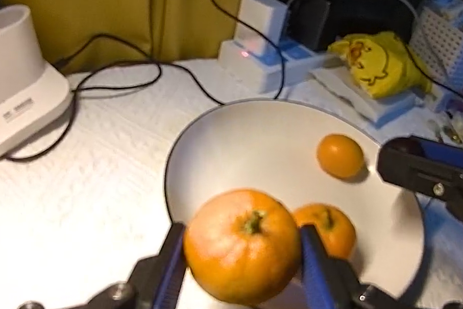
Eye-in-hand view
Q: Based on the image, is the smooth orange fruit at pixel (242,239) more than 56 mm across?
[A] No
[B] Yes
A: A
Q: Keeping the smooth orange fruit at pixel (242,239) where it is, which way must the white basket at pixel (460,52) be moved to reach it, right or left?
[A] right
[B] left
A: B
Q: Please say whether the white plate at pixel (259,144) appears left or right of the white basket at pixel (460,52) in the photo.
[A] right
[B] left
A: B
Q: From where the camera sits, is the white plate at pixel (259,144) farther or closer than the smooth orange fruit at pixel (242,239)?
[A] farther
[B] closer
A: A
